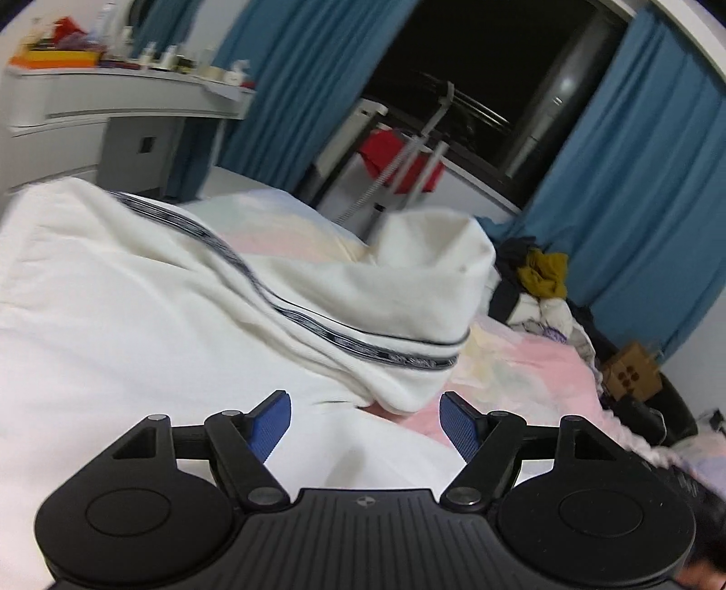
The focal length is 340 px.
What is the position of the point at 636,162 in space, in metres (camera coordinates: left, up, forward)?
(-1.376, 0.774, 1.195)

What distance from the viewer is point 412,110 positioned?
1.597 metres

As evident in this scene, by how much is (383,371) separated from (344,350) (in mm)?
43

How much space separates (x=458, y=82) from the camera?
58.31 inches

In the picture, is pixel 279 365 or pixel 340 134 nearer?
pixel 279 365

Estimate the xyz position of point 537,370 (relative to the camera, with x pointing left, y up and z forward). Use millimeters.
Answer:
(-344, -115, 621)

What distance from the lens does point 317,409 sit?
296mm

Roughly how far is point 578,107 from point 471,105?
0.630m

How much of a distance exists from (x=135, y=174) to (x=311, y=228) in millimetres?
1607

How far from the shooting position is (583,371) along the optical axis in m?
0.649

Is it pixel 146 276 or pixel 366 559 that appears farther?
pixel 146 276

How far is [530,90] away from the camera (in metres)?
1.399

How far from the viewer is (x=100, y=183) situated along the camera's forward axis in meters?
1.223

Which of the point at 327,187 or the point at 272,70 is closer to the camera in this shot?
the point at 327,187

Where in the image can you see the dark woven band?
[363, 347]

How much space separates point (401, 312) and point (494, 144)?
66.94 inches

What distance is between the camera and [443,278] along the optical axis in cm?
31.9

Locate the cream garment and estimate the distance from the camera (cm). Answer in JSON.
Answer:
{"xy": [135, 309], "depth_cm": 25.4}

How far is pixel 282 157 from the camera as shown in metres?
1.617
